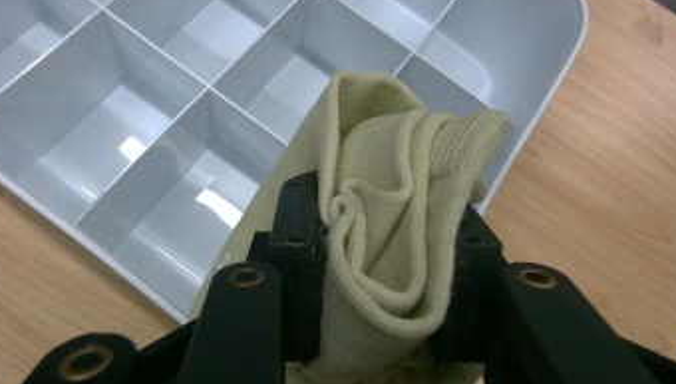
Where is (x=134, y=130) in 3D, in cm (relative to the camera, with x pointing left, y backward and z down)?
(11.1, -23.1, -3.4)

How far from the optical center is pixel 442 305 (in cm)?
7.4

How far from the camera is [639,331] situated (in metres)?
0.253

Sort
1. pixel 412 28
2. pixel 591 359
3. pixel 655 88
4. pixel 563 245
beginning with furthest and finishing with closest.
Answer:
pixel 655 88
pixel 412 28
pixel 563 245
pixel 591 359

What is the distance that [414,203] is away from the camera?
0.081m

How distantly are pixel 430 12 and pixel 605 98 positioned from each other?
13.7 cm

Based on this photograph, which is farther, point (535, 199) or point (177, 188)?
point (535, 199)

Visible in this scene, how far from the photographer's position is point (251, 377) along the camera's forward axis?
0.051 m

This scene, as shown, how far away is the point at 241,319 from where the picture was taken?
59mm

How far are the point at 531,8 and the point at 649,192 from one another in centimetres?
14.8

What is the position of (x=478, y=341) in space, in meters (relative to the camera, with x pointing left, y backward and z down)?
(-0.025, -0.078, 0.026)

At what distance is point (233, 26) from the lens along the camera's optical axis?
0.259 meters

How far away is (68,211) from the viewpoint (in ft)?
0.696

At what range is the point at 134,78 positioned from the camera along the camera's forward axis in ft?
0.779

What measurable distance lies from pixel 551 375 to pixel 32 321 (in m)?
0.225

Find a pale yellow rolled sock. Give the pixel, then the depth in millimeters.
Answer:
(390,203), 81 millimeters

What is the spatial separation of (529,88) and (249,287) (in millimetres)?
223

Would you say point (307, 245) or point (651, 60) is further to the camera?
point (651, 60)
